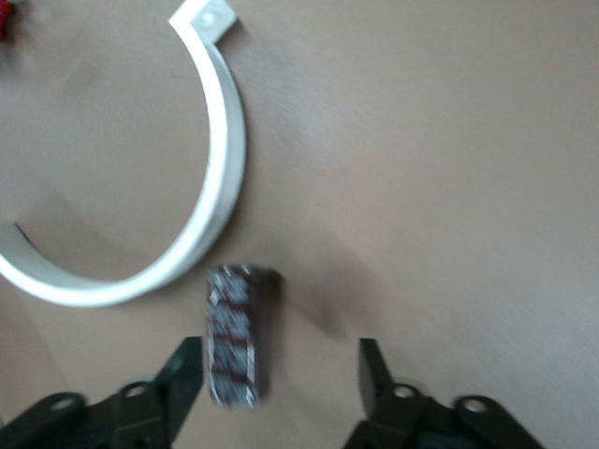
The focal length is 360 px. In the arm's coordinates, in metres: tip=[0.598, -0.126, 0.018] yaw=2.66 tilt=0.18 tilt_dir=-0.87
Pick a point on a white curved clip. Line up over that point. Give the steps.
White curved clip: pixel (202, 224)
Going straight down, the gripper lands at: (289, 348)
Error right in the image ≈ -0.036 m
Error up in the image ≈ 0.065 m
Image right, in the arm's axes = (cos(yaw), sin(yaw)) = (cos(2.66), sin(2.66)) = (-0.886, 0.463)
Image up, in the arm's axes = (-sin(yaw), cos(yaw)) = (-0.463, -0.886)
Move = error right * image right + error up * image up = -0.036 * (-0.886, 0.463) + 0.065 * (-0.463, -0.886) = (0.002, -0.074) m
Target = tip + move = (0.598, -0.126) + (0.002, -0.074) = (0.600, -0.200) m
Distance to move = sqrt(0.002^2 + (-0.074)^2) = 0.074 m
Lined up already (within 0.02 m)? 0.074 >= 0.02, so no
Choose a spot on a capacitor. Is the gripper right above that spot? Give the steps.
Capacitor: pixel (234, 346)
Going straight down, the gripper lands at: (289, 348)
Error right in the image ≈ -0.019 m
Error up in the image ≈ 0.009 m
Image right, in the arm's axes = (cos(yaw), sin(yaw)) = (cos(2.66), sin(2.66)) = (-0.886, 0.463)
Image up, in the arm's axes = (-sin(yaw), cos(yaw)) = (-0.463, -0.886)
Move = error right * image right + error up * image up = -0.019 * (-0.886, 0.463) + 0.009 * (-0.463, -0.886) = (0.013, -0.017) m
Target = tip + move = (0.598, -0.126) + (0.013, -0.017) = (0.611, -0.143) m
Distance to move = sqrt(0.013^2 + (-0.017)^2) = 0.021 m
Lined up (within 0.02 m)? 0.021 >= 0.02, so no
